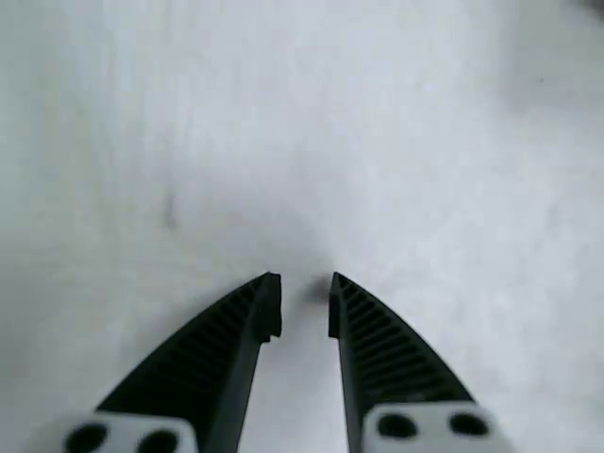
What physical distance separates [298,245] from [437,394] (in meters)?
0.079

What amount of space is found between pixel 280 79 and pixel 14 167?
0.314ft

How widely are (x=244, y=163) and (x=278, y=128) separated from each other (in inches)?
0.67

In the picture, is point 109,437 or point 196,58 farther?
point 196,58

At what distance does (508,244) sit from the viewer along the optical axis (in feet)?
0.524

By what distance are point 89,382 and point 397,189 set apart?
0.436ft

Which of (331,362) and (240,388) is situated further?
(331,362)

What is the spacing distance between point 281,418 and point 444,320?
7.2 cm

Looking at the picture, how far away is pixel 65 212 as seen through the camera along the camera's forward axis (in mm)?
149

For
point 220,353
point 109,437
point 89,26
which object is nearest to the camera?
point 109,437

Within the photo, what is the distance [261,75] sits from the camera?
14.6cm

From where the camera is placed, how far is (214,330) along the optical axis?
107 millimetres

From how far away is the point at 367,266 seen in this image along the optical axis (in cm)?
15.6

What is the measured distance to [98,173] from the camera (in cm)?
14.8

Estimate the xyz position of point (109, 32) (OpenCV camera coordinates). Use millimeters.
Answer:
(-64, -64, 143)

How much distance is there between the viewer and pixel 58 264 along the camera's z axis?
0.152 meters

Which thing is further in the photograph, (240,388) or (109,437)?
(240,388)

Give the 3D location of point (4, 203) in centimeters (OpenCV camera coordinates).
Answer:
(-10.3, -0.8, 14.7)

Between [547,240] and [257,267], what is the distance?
0.357 feet

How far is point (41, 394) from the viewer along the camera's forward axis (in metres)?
0.157

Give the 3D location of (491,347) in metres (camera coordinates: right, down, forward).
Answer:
(0.073, 0.047, 0.165)

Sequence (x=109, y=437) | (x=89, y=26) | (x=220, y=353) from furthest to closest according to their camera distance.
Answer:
(x=89, y=26)
(x=220, y=353)
(x=109, y=437)

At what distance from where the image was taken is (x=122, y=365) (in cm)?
15.6
